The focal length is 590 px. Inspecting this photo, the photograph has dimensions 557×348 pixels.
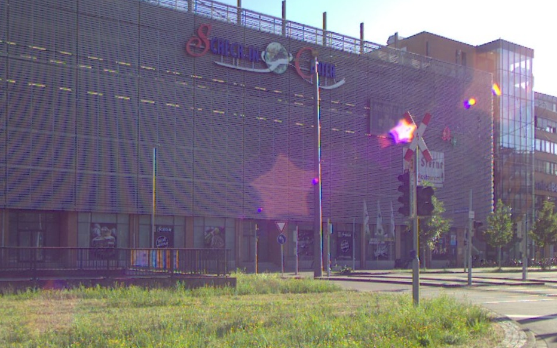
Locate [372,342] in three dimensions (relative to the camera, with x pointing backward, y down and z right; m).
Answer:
(-8.02, 2.20, 1.26)

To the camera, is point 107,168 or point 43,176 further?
point 107,168

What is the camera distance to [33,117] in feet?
142

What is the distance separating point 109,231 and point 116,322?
38.7 meters

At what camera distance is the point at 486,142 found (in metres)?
78.5

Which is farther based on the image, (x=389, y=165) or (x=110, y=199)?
(x=389, y=165)

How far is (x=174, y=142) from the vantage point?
50.8 m

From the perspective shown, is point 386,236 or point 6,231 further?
point 386,236

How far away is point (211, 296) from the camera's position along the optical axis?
55.0 feet

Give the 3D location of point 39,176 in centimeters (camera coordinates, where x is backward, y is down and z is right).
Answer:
(-4314, 8, -1820)

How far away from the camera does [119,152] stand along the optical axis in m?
47.5

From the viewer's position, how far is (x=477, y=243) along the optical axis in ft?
256

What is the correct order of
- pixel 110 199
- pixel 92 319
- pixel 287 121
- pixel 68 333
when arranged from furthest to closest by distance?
pixel 287 121 > pixel 110 199 > pixel 92 319 > pixel 68 333

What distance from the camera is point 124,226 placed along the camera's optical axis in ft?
157

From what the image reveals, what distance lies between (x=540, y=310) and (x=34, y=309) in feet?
39.4

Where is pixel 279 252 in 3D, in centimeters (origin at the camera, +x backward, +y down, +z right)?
(-5757, 741, 6)

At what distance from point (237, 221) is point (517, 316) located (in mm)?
41839

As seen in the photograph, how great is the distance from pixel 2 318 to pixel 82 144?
36.7 metres

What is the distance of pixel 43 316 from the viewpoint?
1111 centimetres

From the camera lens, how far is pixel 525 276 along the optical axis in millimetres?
32437

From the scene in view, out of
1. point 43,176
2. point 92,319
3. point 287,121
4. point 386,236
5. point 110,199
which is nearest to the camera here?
point 92,319

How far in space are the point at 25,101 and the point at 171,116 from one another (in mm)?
12574

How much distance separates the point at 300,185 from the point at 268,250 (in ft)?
22.9
